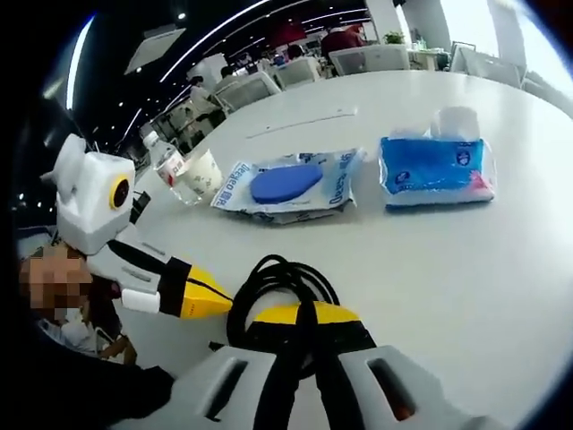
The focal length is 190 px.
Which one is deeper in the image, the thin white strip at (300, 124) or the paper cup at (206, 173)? The thin white strip is more distant.
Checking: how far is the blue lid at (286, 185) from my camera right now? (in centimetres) Close to 25.2 cm.
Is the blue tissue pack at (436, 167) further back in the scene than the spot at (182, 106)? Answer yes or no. no
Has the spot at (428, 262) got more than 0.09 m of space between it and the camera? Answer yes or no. yes
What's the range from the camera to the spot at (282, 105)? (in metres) Looks like 0.651 m.
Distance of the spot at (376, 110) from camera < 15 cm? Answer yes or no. no
